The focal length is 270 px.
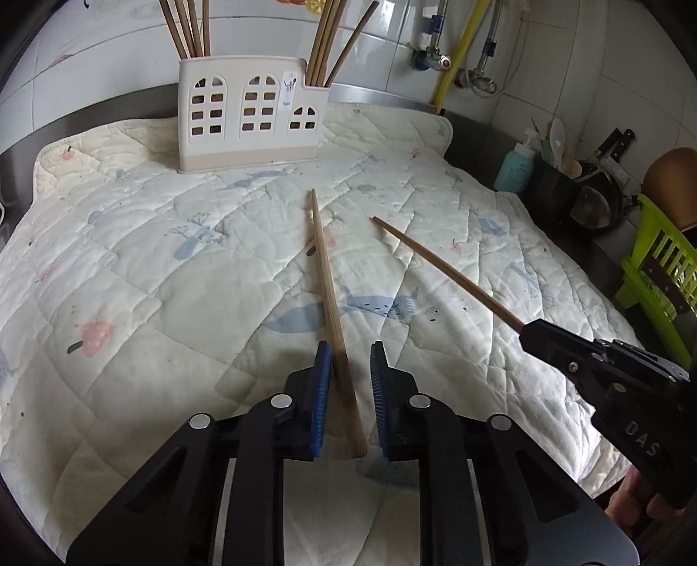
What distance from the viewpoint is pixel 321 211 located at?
23.9 centimetres

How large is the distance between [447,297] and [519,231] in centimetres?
22.2

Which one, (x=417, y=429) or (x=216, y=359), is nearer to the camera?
(x=417, y=429)

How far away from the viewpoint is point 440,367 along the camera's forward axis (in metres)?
0.140

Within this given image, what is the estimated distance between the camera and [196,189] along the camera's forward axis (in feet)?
0.766

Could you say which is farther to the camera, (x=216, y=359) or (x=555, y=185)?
(x=555, y=185)

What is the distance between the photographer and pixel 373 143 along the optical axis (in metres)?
0.430

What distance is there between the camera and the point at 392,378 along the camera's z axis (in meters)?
0.093

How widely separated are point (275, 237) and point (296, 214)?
0.129ft

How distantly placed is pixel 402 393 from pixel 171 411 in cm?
10.1

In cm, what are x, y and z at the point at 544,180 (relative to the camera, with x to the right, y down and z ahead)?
(37.4, -19.5, 39.3)

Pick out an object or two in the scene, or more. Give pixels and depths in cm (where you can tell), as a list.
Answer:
- white utensil holder (248, 116): 25.1 cm
- quilted mat (130, 270): 13.9 cm
- teal bottle (518, 167): 42.7 cm
- dark utensil pot (553, 183): 37.3 cm
- pan (597, 200)
- green rack (662, 265)

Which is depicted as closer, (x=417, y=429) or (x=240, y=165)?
(x=417, y=429)

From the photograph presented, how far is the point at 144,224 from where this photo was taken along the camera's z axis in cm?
17.7

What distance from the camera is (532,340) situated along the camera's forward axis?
0.395 feet

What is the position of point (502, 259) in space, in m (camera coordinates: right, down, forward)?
(0.156, -0.023, 0.246)

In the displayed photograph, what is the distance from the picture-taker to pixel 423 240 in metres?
0.235

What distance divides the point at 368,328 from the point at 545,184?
1.592 feet
